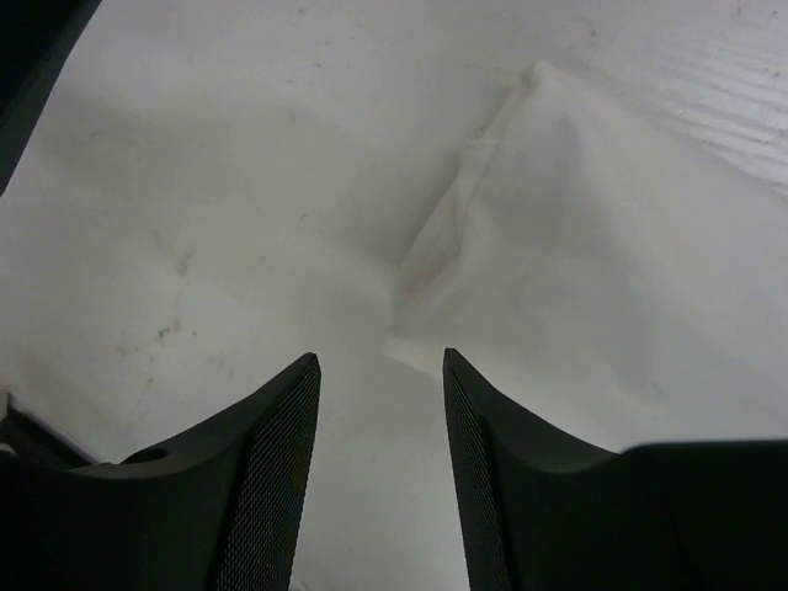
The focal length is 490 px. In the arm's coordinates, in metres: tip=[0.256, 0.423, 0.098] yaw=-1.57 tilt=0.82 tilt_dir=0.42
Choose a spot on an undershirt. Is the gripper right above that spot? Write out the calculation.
Undershirt: pixel (591, 283)
Going straight down, the gripper lands at: (451, 321)
Gap right in the picture ≈ 0.058 m
Gap up in the picture ≈ 0.019 m
Picture right, in the arm's axes = (cos(yaw), sin(yaw)) = (cos(-1.57), sin(-1.57)) = (0.001, -1.000)
Picture up, in the arm's axes = (-sin(yaw), cos(yaw)) = (1.000, 0.001)
Move = gap right * picture right + gap up * picture up = 0.058 * (0.001, -1.000) + 0.019 * (1.000, 0.001) = (0.019, -0.058) m
Goal = tip + move = (0.256, 0.423) + (0.019, -0.058) = (0.275, 0.365) m
Distance to move = sqrt(0.019^2 + (-0.058)^2) = 0.061 m
Lined up (within 0.02 m)? 0.061 >= 0.02, so no
